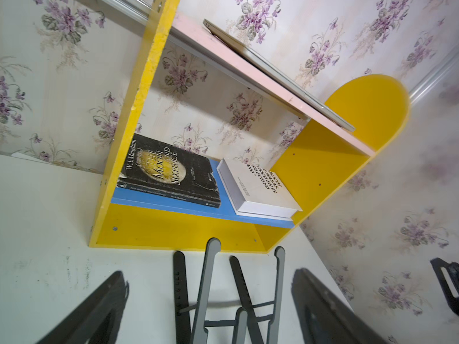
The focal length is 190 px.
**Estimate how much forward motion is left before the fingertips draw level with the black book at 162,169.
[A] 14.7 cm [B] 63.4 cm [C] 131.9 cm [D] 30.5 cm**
D

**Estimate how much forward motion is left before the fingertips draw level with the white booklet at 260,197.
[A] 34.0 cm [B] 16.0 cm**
A

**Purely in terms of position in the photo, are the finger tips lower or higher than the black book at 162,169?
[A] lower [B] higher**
A

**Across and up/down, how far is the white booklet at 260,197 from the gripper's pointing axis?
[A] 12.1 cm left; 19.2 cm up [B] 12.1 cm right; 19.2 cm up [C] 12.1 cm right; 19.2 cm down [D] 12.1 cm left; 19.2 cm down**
C

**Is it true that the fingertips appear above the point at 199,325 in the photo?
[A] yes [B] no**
A

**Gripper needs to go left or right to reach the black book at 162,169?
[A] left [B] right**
A

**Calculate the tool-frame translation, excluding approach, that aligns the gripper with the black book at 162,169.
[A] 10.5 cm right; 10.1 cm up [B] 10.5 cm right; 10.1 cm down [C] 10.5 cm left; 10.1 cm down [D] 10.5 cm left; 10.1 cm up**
C

